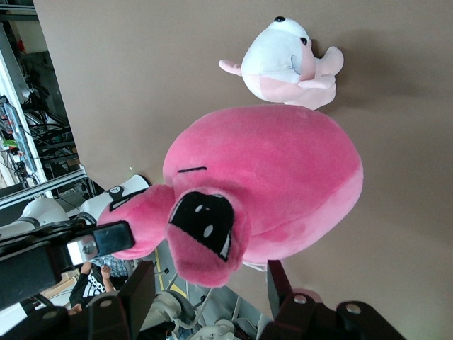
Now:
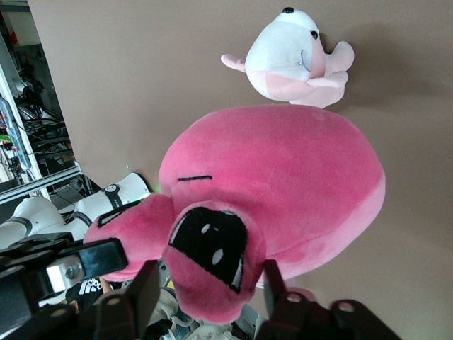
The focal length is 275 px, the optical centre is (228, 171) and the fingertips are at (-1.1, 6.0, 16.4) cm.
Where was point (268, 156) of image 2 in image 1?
[255, 149]
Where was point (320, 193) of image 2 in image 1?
[300, 180]
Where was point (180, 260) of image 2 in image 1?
[177, 233]
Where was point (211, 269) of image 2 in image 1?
[203, 241]
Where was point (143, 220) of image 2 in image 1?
[148, 205]
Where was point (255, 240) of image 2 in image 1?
[240, 218]
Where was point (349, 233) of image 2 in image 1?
[328, 216]
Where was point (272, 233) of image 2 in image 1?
[258, 215]
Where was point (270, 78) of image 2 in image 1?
[263, 81]
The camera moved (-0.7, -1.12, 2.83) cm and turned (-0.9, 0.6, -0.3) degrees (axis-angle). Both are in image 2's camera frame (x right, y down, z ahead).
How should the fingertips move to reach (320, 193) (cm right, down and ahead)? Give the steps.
Same point in image 1: (300, 180)
Lens distortion: small
With the camera's turn undone = (300, 180) rotated by (0.9, -0.6, 0.3) degrees = (297, 176)
Shift in x = 297 - 320 = -23 px
Pixels from centre = 297 - 228 = 69 px
Depth = (focal length × move right - pixels from centre × move ahead) / shift = (275 × (-0.7) - 69 × 2.83) / (-23) = (-192.5 - 195.27) / (-23) = -387.77 / (-23) = 16.9 cm
Right of the camera = (x - centre x) × depth / focal length = (320 - 228) × 16.9 / 275 = 5.7 cm
Down from the camera = (y - centre y) × depth / focal length = (193 - 171) × 16.9 / 275 = 1.4 cm
Offset = (right, down, depth) - fingertips = (5.7, 1.4, 16.9) - (-1.1, 6.0, 16.4) = (6.8, -4.6, 0.5) cm
Between the fingers? no
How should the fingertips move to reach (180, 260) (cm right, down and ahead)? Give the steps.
Same point in image 1: (177, 233)
Lens distortion: small
With the camera's turn undone = (177, 233) rotated by (0.9, -0.6, 0.3) degrees = (174, 228)
Shift in y = 228 - 260 = -32 px
Pixels from centre = 228 - 171 = 57 px
Depth = (focal length × move down - pixels from centre × move ahead) / shift = (275 × (-1.12) - 57 × 2.83) / (-32) = (-308 - 161.31) / (-32) = -469.31 / (-32) = 14.7 cm
Right of the camera = (x - centre x) × depth / focal length = (180 - 228) × 14.7 / 275 = -2.6 cm
Down from the camera = (y - centre y) × depth / focal length = (260 - 171) × 14.7 / 275 = 4.8 cm
Offset = (right, down, depth) - fingertips = (-2.6, 4.8, 14.7) - (-1.1, 6.0, 16.4) = (-1.5, -1.2, -1.7) cm
Between the fingers? maybe
